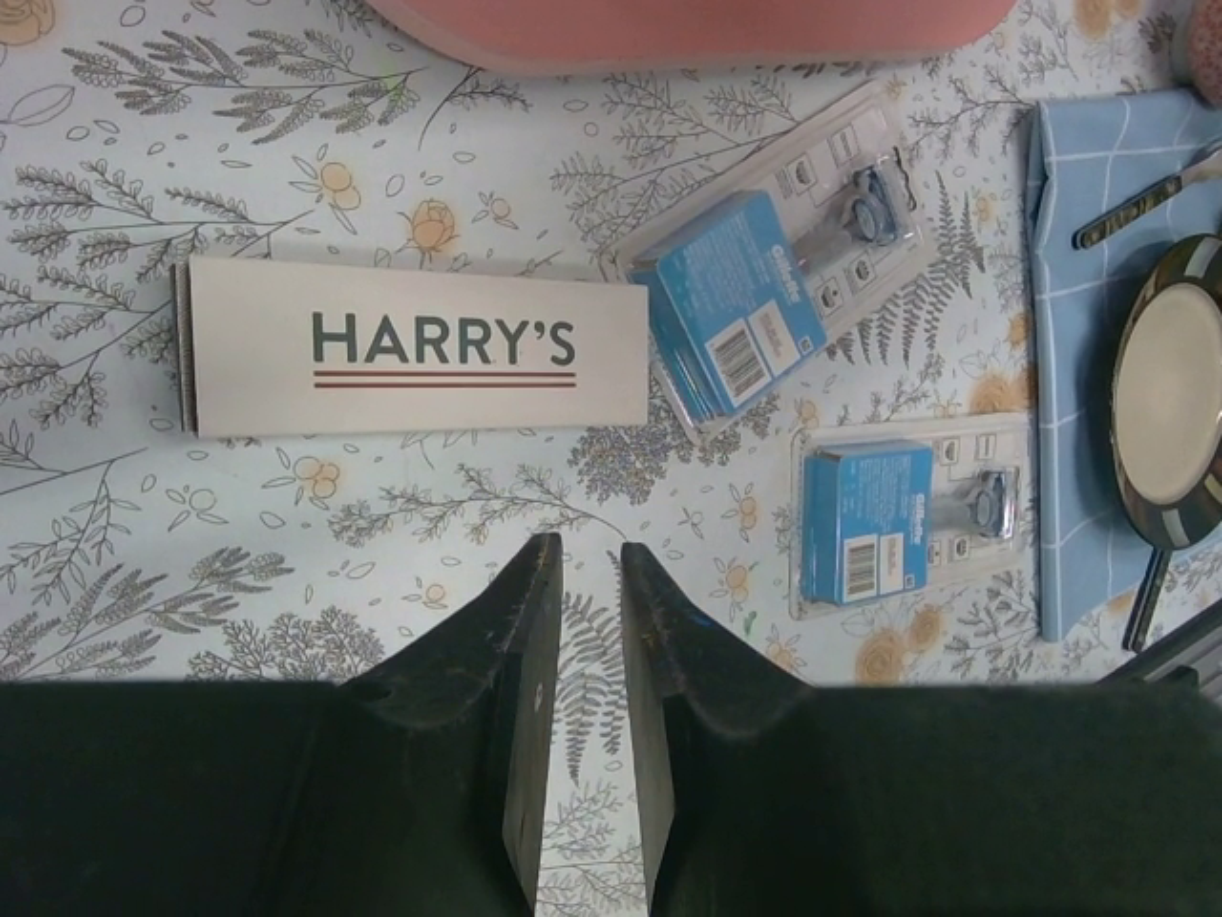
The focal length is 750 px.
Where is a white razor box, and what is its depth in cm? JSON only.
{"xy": [291, 348], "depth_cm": 23.9}
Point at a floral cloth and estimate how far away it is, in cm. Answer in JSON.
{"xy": [239, 128], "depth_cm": 25.6}
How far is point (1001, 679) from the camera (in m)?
0.503
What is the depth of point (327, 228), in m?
0.273
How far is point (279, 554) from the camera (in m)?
0.278
